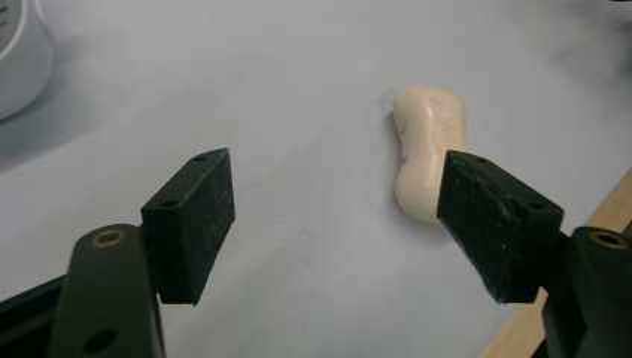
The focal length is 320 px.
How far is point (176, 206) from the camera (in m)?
0.07
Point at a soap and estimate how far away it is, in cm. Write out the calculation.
Pixel: (428, 149)
Edge pixels: (429, 87), (429, 223)
Size in pixels = 223 - 87 = 136 px
True size ≈ 8.5 cm
Depth = focal length × true size / size in pixels = 320 × 8.5 / 136 = 20.0 cm
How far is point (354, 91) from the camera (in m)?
0.23
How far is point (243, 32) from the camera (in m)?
0.23
